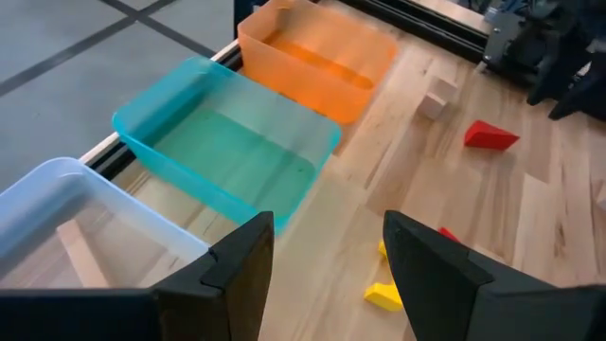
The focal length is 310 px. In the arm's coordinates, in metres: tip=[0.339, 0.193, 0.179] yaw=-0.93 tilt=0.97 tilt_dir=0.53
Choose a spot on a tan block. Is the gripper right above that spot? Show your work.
Tan block: pixel (80, 256)
Spot straight below the gripper: (284, 321)
Gap right in the picture ≈ -0.170 m
Gap up in the picture ≈ 0.040 m
Picture right, in the arm's axes = (cos(yaw), sin(yaw)) = (cos(-0.93), sin(-0.93)) = (0.598, -0.802)
Picture up, in the arm's axes = (-sin(yaw), cos(yaw)) = (0.802, 0.598)
Move = gap right × picture right + gap up × picture up = -0.170 × (0.598, -0.802) + 0.040 × (0.802, 0.598) = (-0.070, 0.160) m
Goal = tip + move = (0.339, 0.193) + (-0.070, 0.160) = (0.269, 0.353) m
Distance to move = √((-0.070)² + 0.160²) = 0.175 m
Lined up (within 0.02 m)? 0.175 ≥ 0.02, so no
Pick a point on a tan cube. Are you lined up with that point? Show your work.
Tan cube: pixel (435, 99)
Spot straight below the gripper: (284, 321)
Gap right in the picture ≈ 0.192 m
Gap up in the picture ≈ 0.272 m
Picture right, in the arm's axes = (cos(yaw), sin(yaw)) = (cos(-0.93), sin(-0.93)) = (0.598, -0.802)
Picture up, in the arm's axes = (-sin(yaw), cos(yaw)) = (0.802, 0.598)
Move = gap right × picture right + gap up × picture up = 0.192 × (0.598, -0.802) + 0.272 × (0.802, 0.598) = (0.333, 0.009) m
Goal = tip + move = (0.339, 0.193) + (0.333, 0.009) = (0.672, 0.202) m
Distance to move = √(0.333² + 0.009²) = 0.333 m
Lined up (within 0.02 m)? 0.333 ≥ 0.02, so no
